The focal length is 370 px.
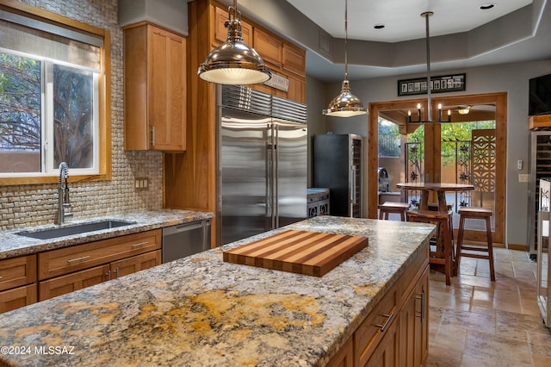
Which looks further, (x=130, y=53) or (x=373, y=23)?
(x=373, y=23)

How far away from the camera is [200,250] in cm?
317

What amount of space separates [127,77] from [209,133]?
0.86m

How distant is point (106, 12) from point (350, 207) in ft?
13.5

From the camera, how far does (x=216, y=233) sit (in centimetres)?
332

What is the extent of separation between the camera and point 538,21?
3.89m

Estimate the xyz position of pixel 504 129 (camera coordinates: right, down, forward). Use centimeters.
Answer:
(349, -82, 570)

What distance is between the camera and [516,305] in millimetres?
3445

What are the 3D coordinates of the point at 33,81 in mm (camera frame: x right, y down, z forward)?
(-1788, -753, 2760)

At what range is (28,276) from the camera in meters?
2.03

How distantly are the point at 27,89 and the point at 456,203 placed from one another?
18.9 feet

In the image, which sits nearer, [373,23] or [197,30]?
[197,30]

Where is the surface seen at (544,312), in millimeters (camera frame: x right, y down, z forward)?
(2137, 1022, 2971)

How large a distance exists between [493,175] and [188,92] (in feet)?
16.0

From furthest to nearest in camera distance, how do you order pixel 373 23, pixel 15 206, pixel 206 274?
pixel 373 23, pixel 15 206, pixel 206 274

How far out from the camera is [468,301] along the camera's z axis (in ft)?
11.6

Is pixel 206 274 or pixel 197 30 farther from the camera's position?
pixel 197 30

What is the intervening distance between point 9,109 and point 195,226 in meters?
1.57

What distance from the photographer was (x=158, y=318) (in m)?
1.03

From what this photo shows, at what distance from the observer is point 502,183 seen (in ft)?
18.8

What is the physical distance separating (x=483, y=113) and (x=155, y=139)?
511 centimetres

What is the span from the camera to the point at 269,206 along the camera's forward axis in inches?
155

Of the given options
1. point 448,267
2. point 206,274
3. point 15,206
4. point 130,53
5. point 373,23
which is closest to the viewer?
point 206,274
